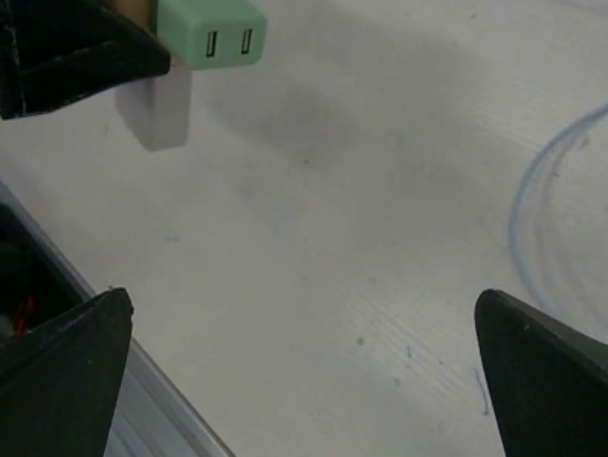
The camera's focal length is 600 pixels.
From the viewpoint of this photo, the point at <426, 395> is 32 centimeters away.
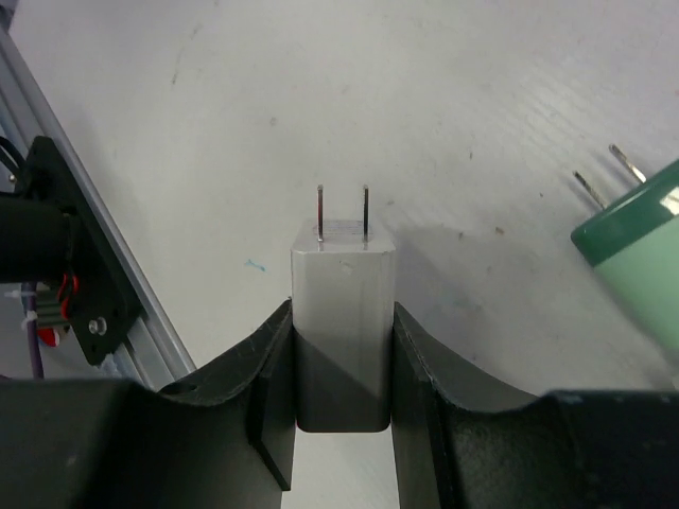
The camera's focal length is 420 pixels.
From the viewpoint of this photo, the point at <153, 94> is 29 centimeters away.
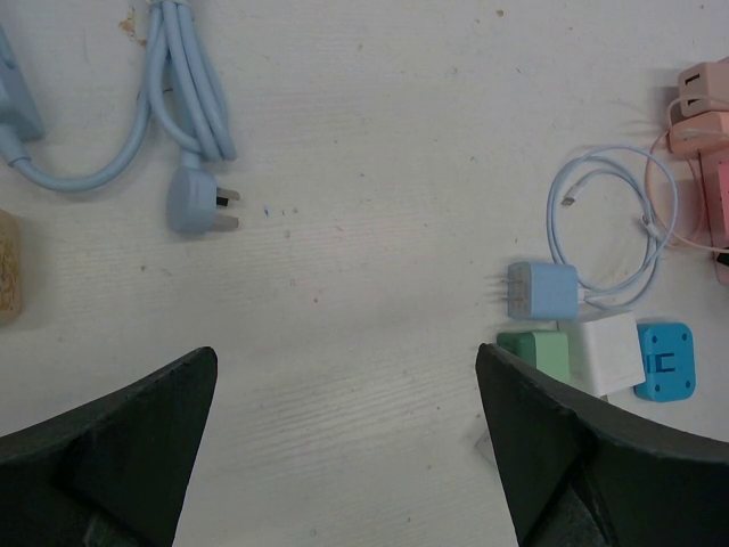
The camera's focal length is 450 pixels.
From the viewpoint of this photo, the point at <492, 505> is 32 centimeters away.
